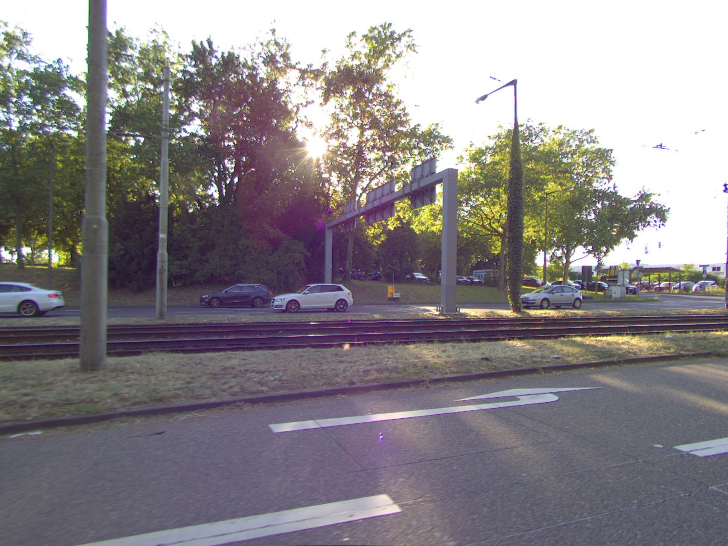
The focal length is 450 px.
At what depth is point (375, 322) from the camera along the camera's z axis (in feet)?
44.8

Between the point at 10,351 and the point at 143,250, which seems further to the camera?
the point at 143,250

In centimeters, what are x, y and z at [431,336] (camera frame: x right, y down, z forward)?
(149, 135, 1007)

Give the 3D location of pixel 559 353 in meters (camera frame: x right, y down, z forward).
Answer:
(3.39, 1.36, 7.97)

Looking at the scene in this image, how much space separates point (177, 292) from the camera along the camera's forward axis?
3148cm

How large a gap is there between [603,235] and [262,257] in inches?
1426

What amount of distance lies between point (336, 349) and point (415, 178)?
1479 cm

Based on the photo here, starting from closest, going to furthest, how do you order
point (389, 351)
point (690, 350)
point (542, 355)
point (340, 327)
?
point (389, 351), point (542, 355), point (690, 350), point (340, 327)

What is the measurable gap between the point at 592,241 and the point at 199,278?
132 feet

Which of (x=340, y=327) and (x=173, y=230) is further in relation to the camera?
(x=173, y=230)

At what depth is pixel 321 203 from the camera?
46877 mm

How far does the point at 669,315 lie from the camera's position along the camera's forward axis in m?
18.7

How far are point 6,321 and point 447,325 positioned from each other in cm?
1244

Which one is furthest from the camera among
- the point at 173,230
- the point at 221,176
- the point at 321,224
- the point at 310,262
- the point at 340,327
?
the point at 321,224

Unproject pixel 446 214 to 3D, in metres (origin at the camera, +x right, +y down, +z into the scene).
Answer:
(3.34, -2.31, 18.58)

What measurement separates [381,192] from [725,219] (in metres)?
19.5

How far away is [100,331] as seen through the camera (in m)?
5.92

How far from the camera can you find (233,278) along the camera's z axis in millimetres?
34531

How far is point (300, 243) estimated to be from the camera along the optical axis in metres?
35.7

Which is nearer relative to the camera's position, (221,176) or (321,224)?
(221,176)

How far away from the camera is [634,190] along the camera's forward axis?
55.7 metres

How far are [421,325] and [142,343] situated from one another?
7.99 meters

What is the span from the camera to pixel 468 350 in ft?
25.2
